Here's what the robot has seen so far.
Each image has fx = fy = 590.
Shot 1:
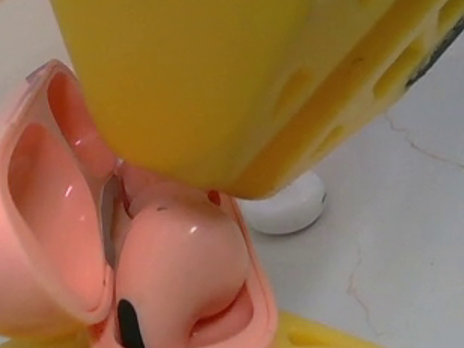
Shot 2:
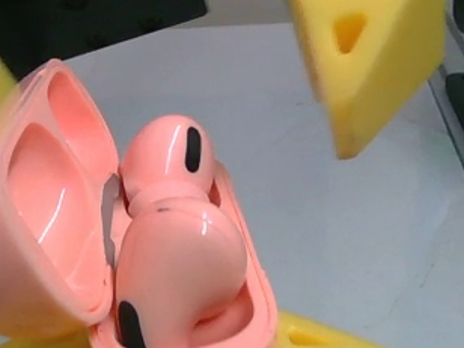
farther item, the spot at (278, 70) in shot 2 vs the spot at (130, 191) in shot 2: the spot at (278, 70) in shot 2
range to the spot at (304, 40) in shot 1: 1.7 inches
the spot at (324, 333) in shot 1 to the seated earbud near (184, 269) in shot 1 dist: 0.9 inches
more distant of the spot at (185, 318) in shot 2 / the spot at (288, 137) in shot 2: the spot at (288, 137) in shot 2
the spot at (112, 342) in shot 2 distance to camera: 2.5 inches
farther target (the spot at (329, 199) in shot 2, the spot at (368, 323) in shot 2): the spot at (329, 199) in shot 2
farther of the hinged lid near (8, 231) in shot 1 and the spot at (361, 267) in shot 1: the spot at (361, 267) in shot 1
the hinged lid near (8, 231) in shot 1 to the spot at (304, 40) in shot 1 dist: 1.2 inches
